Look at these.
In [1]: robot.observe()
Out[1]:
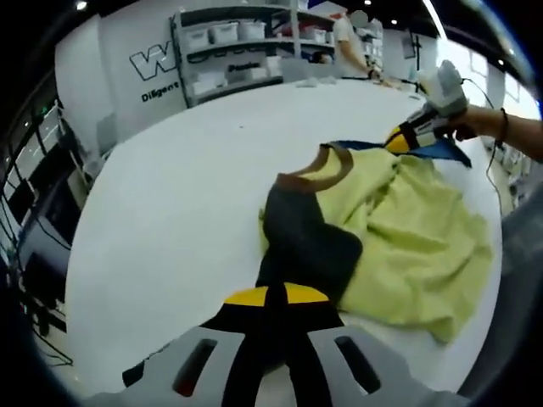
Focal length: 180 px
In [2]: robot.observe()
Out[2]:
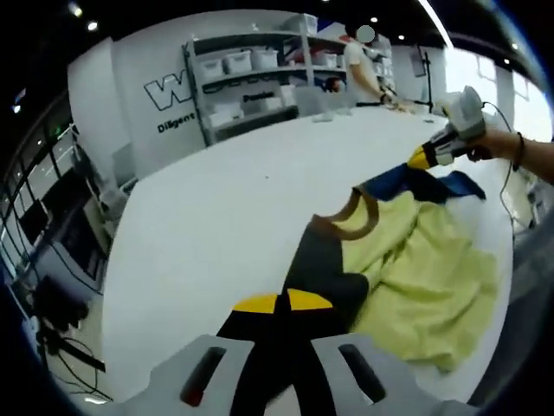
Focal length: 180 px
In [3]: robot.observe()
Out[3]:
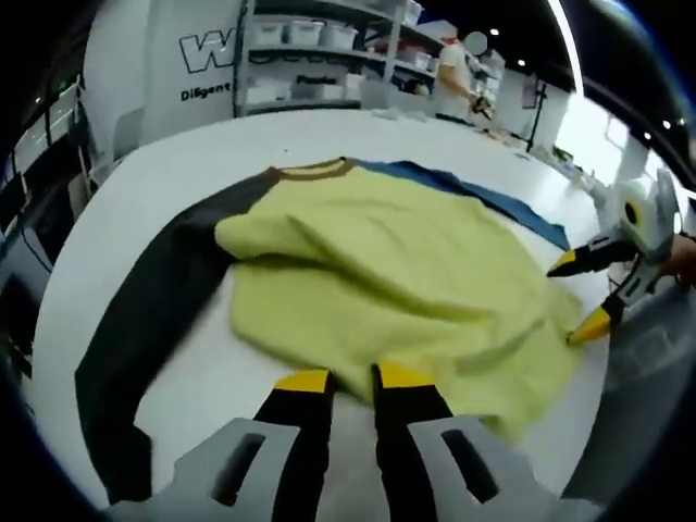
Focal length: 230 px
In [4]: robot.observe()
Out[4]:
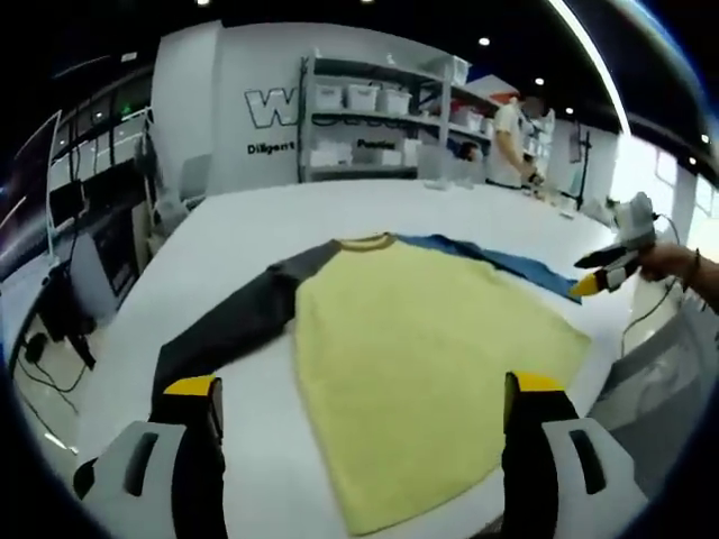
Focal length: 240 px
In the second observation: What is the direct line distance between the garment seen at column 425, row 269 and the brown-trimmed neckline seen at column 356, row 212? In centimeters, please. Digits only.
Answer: 14.4
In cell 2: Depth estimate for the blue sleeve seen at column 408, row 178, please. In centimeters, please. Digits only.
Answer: 29.0
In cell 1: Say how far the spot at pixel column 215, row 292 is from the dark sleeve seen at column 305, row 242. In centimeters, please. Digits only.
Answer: 9.0
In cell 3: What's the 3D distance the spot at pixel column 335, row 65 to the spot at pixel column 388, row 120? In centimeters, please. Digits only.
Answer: 218.0
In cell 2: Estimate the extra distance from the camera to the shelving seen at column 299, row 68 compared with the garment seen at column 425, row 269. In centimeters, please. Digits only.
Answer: 172.7
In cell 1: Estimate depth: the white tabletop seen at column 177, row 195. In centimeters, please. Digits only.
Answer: 24.3
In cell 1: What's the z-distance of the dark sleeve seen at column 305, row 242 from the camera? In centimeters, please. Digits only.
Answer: 13.1
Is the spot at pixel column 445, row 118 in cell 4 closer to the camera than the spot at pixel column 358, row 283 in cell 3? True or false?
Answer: false
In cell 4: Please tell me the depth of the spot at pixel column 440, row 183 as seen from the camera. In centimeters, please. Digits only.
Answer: 104.1
